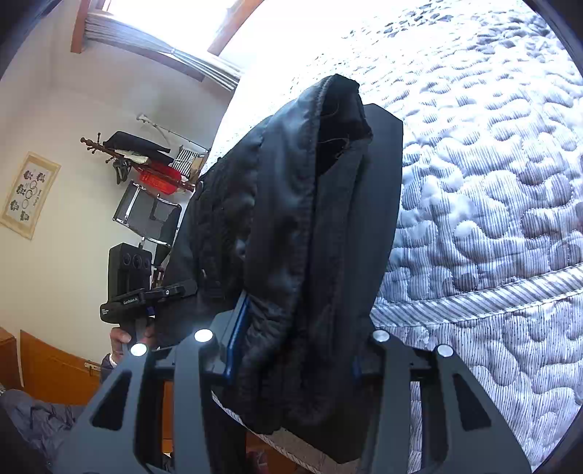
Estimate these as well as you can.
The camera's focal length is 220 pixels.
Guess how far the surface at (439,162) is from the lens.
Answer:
11.4cm
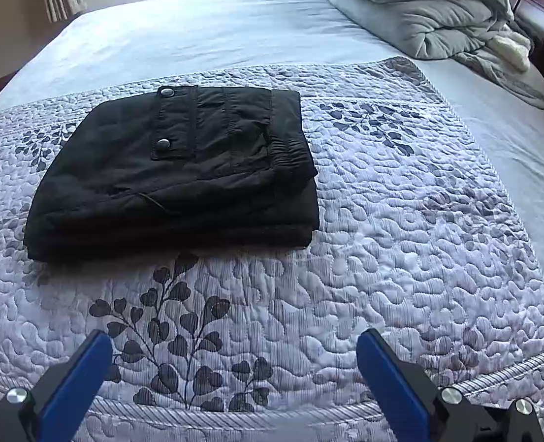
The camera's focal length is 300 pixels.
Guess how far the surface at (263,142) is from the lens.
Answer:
27.7cm
